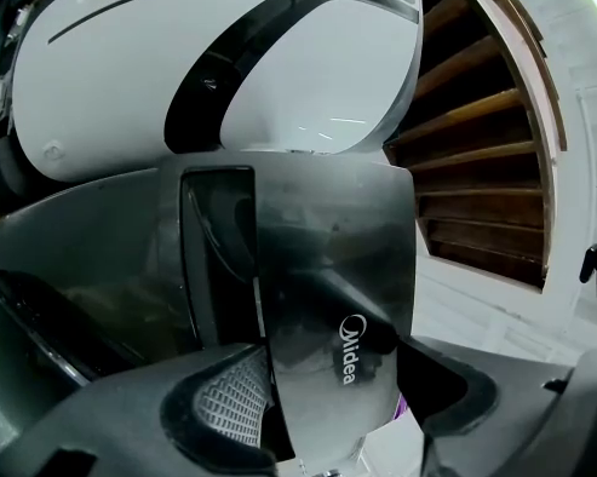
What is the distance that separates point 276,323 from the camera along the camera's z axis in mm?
78

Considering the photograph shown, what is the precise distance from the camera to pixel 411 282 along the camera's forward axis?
86 millimetres

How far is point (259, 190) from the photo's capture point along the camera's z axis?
0.08 m

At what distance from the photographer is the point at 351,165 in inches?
3.26

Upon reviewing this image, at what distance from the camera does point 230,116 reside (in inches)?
10.44

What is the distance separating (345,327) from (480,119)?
1.42 metres

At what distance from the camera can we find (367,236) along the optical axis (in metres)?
0.08

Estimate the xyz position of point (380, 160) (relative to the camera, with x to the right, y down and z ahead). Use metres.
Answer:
(0.713, -0.713, 1.462)

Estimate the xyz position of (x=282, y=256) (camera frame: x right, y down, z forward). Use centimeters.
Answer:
(-0.7, 0.7, 7.8)

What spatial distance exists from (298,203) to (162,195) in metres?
0.06

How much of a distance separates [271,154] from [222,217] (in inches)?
1.37

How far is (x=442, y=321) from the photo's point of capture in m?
1.55

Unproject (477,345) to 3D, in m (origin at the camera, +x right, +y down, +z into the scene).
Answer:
(1.687, 1.046, 1.083)

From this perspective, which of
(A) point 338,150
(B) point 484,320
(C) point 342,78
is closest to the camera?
(C) point 342,78

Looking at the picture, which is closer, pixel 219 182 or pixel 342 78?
pixel 219 182

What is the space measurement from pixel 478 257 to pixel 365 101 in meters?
1.78

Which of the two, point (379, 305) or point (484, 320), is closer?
point (379, 305)

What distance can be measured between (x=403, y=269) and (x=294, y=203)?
0.215ft

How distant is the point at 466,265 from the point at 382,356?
1.90m

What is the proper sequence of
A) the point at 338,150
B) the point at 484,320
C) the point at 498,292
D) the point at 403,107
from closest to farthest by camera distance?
the point at 403,107 < the point at 338,150 < the point at 498,292 < the point at 484,320

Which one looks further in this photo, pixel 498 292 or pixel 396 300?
pixel 498 292

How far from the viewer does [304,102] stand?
0.27 metres

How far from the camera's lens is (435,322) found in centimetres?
164.9
